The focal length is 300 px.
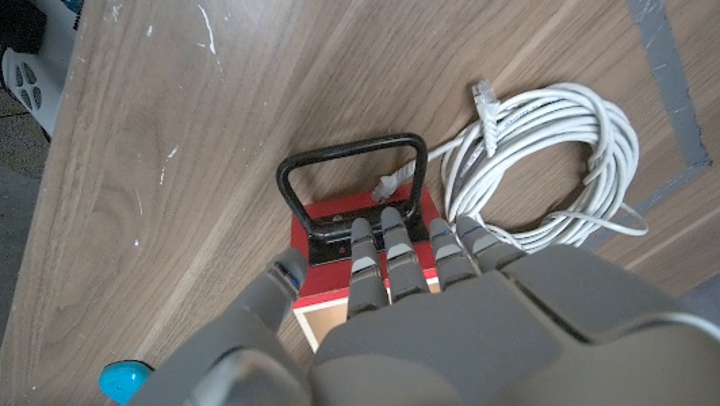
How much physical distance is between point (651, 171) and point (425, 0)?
28.3cm

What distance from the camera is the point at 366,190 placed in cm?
25.4

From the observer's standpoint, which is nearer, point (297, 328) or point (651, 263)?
point (297, 328)

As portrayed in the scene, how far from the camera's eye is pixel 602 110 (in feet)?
0.703

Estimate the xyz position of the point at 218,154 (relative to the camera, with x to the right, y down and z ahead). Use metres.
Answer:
(-0.100, -0.031, 0.221)

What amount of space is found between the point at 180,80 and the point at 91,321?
0.255 m

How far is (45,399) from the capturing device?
36.1 cm

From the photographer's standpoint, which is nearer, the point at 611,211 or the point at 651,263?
the point at 611,211

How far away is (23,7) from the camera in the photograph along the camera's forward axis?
60.5 cm

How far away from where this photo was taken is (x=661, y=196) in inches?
12.35

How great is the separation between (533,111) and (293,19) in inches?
6.77

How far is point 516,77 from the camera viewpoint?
0.717 feet

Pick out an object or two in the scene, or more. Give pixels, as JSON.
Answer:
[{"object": "drawer", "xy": [328, 282]}]

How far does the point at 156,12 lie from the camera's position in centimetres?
17.3

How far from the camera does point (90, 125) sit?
199mm

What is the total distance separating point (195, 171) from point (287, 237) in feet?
0.285

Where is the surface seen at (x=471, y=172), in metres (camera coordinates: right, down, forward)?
(0.091, -0.022, 0.242)

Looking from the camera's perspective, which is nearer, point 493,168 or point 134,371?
point 493,168
